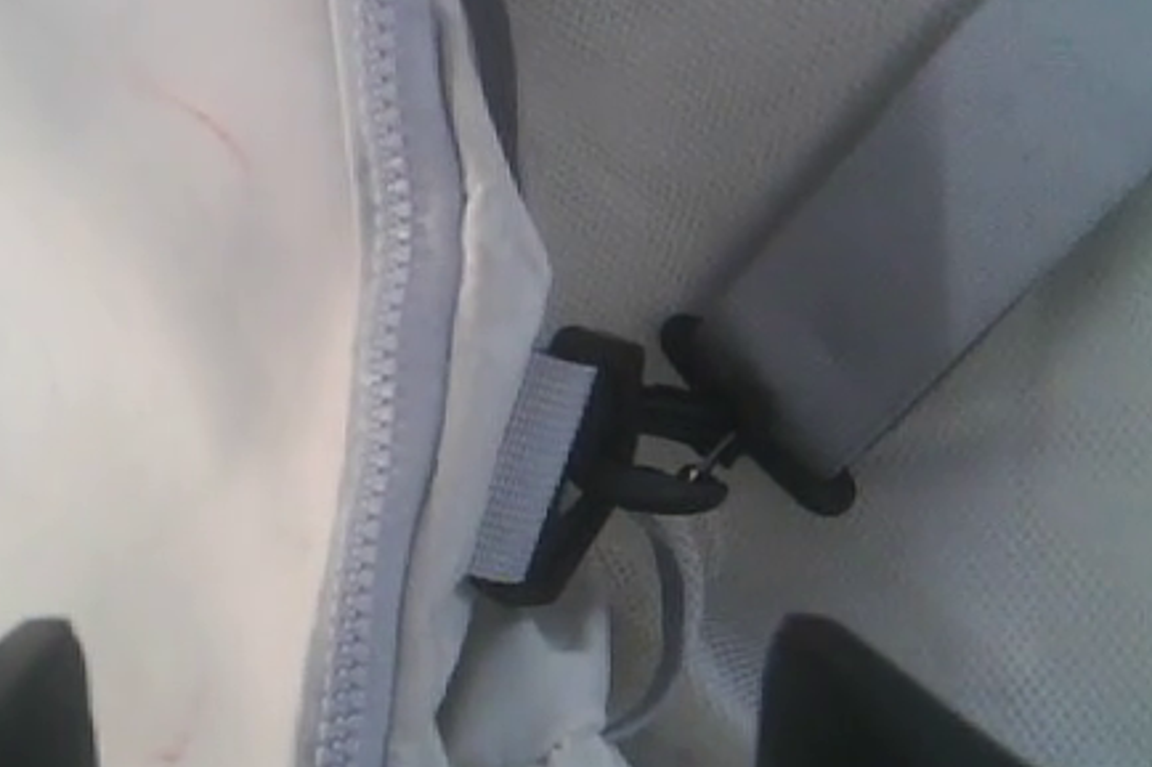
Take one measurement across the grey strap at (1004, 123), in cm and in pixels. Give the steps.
True span ≈ 3.9 cm
Edges: (938, 57), (1100, 218)
Span in pixels = √((1100 - 938)² + (218 - 57)²) = 228 px
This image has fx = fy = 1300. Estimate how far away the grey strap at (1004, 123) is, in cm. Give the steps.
Depth = focal length × true span / span in pixels = 1300 × 3.9 / 228 = 22.2 cm
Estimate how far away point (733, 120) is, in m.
0.251
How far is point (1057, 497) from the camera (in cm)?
24.6
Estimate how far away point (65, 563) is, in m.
0.258
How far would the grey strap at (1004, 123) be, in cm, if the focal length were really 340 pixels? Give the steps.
Depth = focal length × true span / span in pixels = 340 × 3.9 / 228 = 5.8 cm
